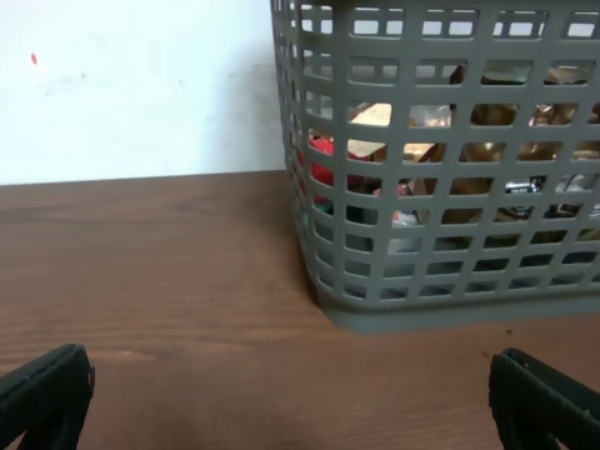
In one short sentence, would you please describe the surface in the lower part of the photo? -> It is a brown surface that looks like wood.
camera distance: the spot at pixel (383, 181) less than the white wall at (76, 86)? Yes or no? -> yes
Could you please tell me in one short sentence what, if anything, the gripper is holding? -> The gripper isn't holding anything.
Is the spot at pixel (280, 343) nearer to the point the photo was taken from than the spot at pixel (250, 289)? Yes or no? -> yes
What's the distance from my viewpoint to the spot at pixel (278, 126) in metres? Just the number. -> 0.594
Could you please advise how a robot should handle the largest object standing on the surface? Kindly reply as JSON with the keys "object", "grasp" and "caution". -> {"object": "grey plastic basket", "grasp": "support it from both sides or hold it firmly by the rim", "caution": "keep it level and move it slowly, as it has items inside that could spill"}
